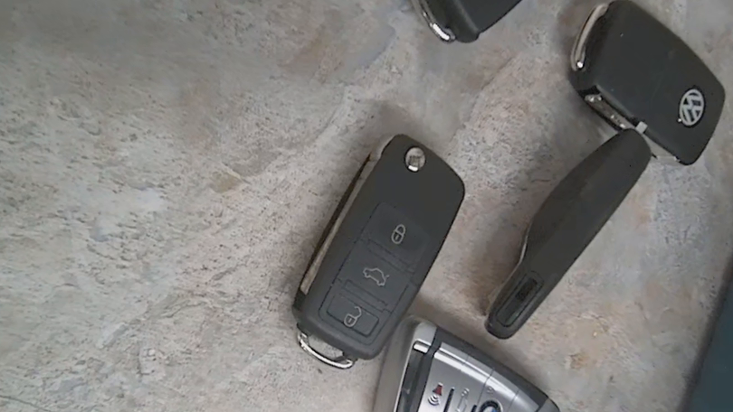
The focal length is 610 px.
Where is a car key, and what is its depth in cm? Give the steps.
Location: (385, 234)
Endpoints: (327, 228), (423, 279)
Apparent size = √((423 − 327)² + (279 − 228)²) = 109 px
Actual size ≈ 3.3 cm
Distance from the camera = focal length × actual size / apparent size = 610 × 3.3 / 109 = 18.5 cm
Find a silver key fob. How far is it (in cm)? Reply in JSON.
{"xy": [463, 411], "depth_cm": 20.7}
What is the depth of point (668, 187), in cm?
24.3
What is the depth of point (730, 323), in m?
0.257
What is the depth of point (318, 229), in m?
0.188
